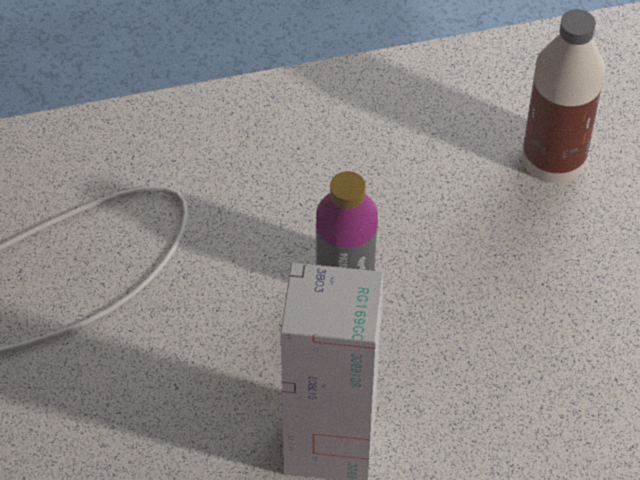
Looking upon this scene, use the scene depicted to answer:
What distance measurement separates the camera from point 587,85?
1.540m

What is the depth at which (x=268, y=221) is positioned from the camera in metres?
1.620

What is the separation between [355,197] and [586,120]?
0.247 meters

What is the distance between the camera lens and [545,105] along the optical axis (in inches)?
61.72

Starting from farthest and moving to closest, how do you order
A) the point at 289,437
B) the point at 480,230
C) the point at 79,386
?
the point at 480,230, the point at 79,386, the point at 289,437

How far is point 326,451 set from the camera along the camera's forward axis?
1426 mm

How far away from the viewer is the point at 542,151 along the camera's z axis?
1616 mm

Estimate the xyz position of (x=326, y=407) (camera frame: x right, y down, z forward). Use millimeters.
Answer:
(5, 130, 1370)

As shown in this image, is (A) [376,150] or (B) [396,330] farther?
(A) [376,150]

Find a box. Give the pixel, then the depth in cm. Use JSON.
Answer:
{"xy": [330, 370], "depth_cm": 132.4}

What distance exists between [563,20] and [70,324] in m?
0.504

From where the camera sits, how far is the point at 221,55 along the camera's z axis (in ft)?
8.782

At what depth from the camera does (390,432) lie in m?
1.491

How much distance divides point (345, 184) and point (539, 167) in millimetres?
242

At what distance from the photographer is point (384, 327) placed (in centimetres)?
155.3

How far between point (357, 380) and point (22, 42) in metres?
1.498

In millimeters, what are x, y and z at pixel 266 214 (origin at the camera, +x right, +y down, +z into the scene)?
(-49, -23, 1624)
